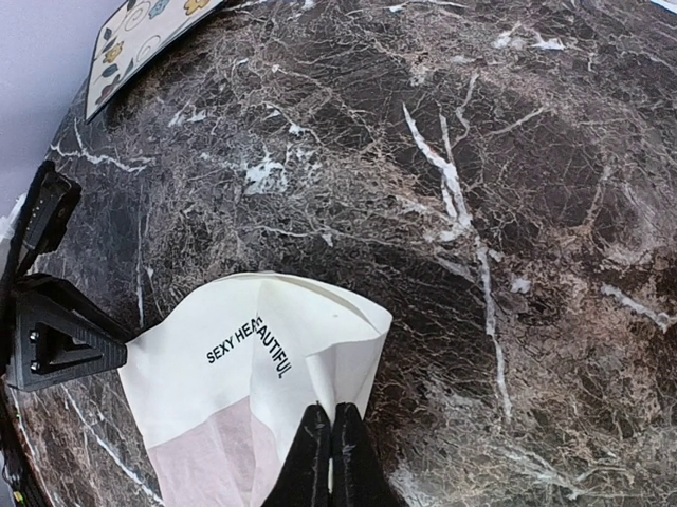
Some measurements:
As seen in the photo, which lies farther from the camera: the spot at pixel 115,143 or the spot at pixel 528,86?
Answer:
the spot at pixel 115,143
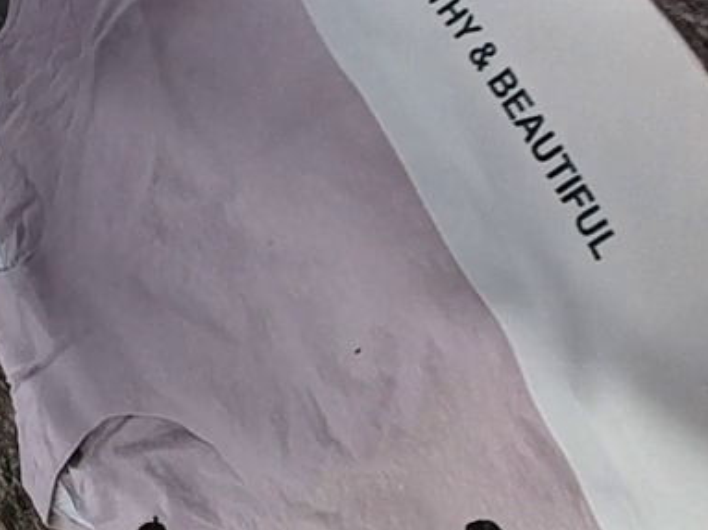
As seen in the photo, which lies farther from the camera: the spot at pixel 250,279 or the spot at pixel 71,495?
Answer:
the spot at pixel 71,495
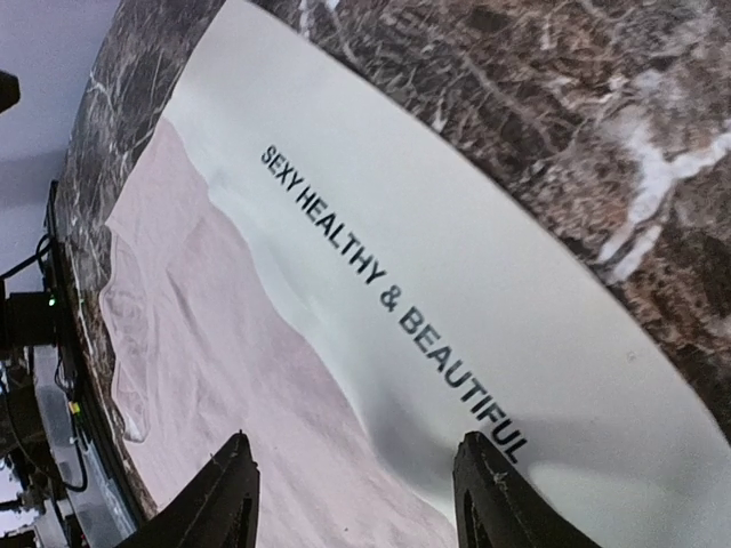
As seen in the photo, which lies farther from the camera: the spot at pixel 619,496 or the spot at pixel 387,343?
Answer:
the spot at pixel 387,343
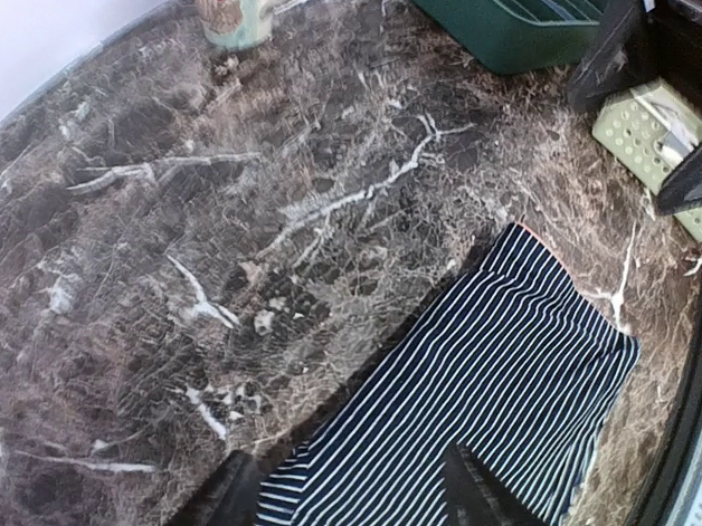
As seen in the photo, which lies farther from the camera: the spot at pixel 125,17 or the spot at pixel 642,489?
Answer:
the spot at pixel 125,17
